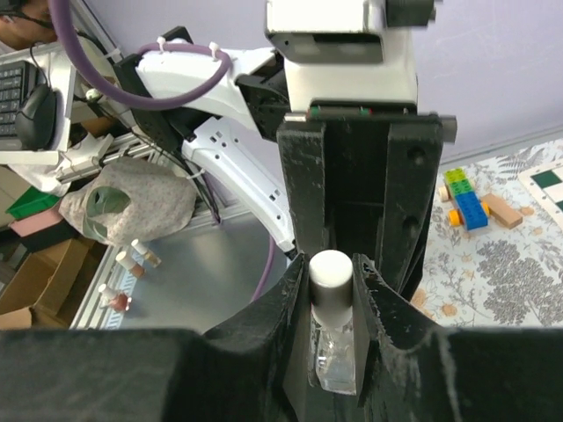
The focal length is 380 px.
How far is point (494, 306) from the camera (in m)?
0.520
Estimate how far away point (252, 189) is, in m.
0.483
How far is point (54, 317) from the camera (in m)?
1.825
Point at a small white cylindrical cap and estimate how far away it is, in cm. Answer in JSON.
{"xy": [331, 265], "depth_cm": 12.9}
